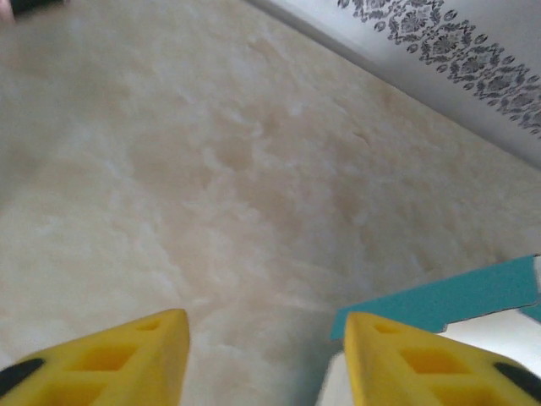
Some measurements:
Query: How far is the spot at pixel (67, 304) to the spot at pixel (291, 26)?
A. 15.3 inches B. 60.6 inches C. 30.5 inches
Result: A
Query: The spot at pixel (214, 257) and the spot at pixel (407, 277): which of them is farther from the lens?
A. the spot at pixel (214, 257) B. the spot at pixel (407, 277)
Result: B
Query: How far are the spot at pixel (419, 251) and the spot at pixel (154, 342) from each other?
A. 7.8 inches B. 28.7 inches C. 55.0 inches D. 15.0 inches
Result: D
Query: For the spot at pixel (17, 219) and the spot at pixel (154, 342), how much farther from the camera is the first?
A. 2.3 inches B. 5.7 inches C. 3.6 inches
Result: B
